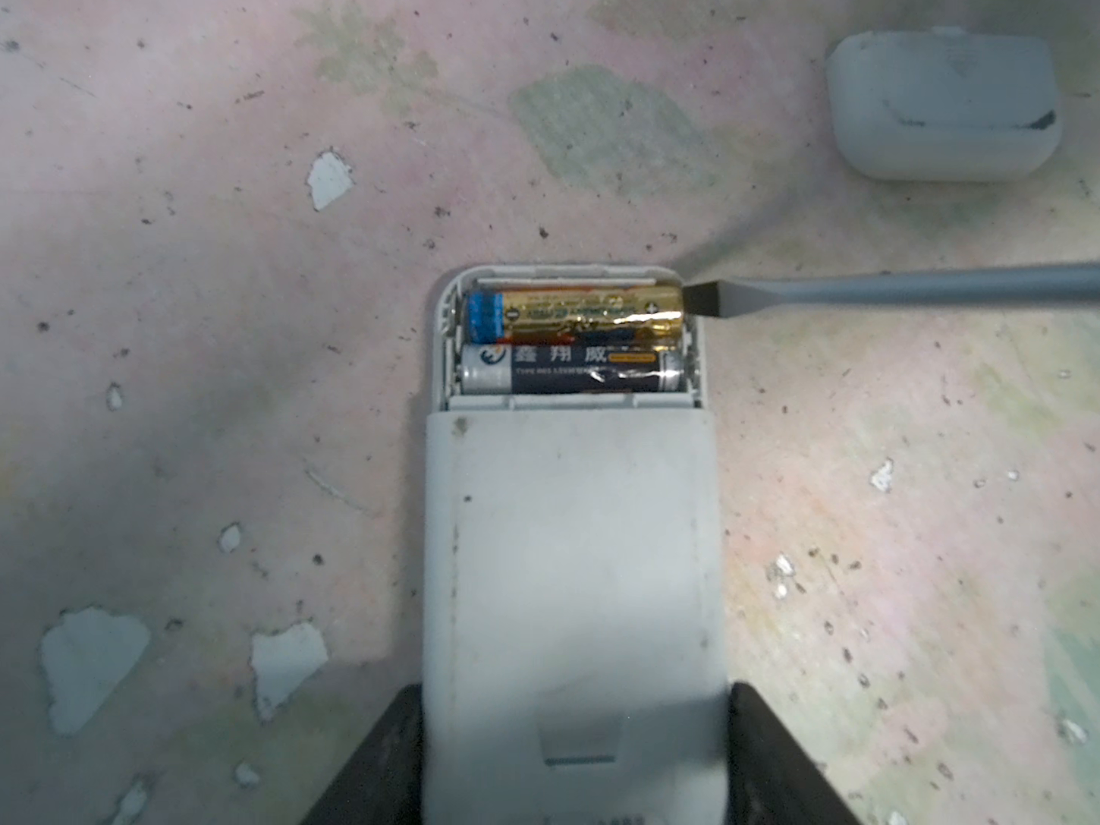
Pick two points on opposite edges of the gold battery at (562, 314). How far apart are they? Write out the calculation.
Physical size ~ 4.3 cm
Opposite edges: (466, 315), (683, 314)
Apparent size = sqrt((683 - 466)**2 + (315 - 314)**2) = 217 px
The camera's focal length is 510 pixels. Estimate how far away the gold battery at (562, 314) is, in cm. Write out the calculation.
Depth = focal length * physical size / apparent size = 510 * 4.3 / 217 = 10.1 cm
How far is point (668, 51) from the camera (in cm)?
12.6
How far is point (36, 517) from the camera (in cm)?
9.9
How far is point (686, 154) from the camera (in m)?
0.122
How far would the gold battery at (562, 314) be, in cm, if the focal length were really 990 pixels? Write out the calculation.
Depth = focal length * physical size / apparent size = 990 * 4.3 / 217 = 19.6 cm
